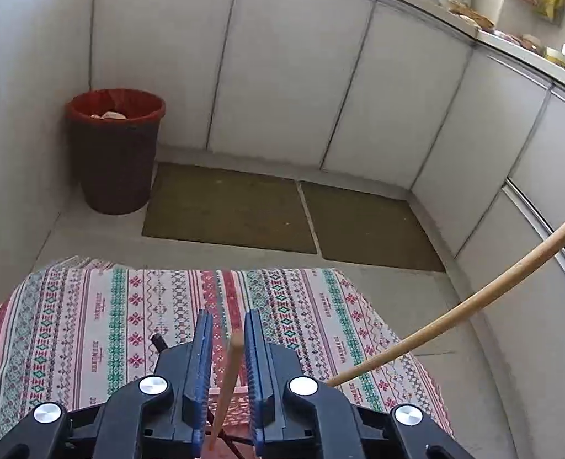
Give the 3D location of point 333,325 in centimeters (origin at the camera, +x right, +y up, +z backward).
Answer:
(7.5, -13.4, -46.7)

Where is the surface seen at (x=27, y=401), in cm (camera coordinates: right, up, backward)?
(-26.8, -18.9, -25.6)

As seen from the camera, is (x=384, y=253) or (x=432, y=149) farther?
(x=432, y=149)

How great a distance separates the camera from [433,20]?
870 mm

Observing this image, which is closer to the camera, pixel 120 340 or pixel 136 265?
pixel 120 340

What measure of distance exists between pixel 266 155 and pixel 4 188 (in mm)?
832

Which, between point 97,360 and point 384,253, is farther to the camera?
point 384,253

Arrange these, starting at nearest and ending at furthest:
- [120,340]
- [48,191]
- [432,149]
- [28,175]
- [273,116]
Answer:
[120,340] → [28,175] → [48,191] → [273,116] → [432,149]

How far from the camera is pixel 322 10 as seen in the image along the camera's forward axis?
83.4 centimetres

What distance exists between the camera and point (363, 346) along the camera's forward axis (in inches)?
17.98

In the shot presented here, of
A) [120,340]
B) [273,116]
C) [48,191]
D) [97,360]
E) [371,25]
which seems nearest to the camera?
[97,360]

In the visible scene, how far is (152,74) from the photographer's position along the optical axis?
2.912ft

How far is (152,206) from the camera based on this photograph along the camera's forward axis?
945 millimetres

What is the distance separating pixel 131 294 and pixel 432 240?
1.111m

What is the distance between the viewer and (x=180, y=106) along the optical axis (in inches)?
38.42

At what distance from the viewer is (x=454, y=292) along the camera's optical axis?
104.5cm

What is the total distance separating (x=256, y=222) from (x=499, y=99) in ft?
2.871

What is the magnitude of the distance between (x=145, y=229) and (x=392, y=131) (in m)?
0.882

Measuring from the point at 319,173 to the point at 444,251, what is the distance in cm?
54.3

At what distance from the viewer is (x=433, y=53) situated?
94.7cm

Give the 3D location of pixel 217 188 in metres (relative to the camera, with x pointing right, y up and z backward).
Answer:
(-0.212, 0.133, -1.093)

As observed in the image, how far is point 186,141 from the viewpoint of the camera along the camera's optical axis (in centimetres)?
106.7

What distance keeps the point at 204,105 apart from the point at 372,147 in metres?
0.595
